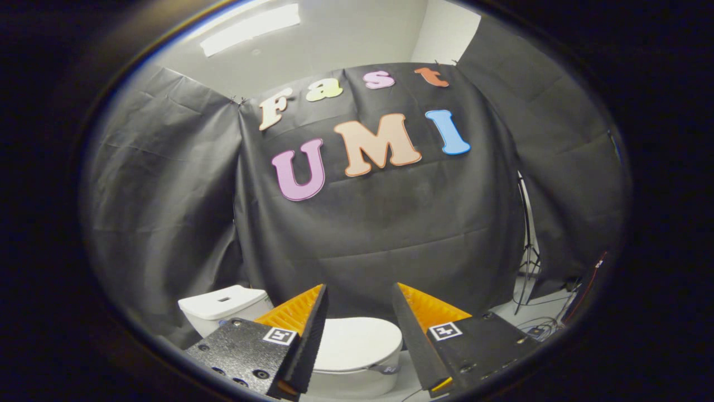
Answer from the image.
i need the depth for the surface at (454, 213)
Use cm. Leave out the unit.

68.1

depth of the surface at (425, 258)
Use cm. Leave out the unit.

65.7

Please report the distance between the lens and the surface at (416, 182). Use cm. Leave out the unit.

73.7

